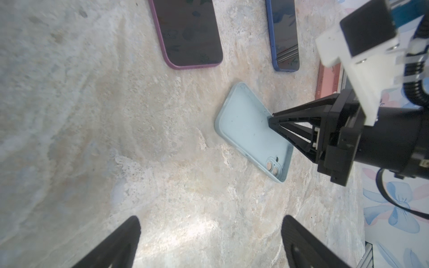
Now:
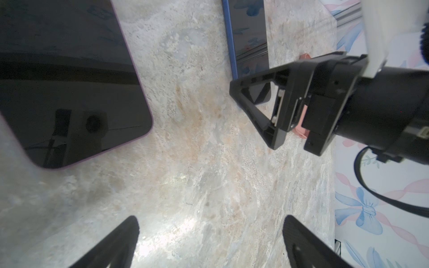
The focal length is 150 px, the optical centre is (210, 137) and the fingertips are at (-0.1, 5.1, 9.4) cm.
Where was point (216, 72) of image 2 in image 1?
[259, 39]
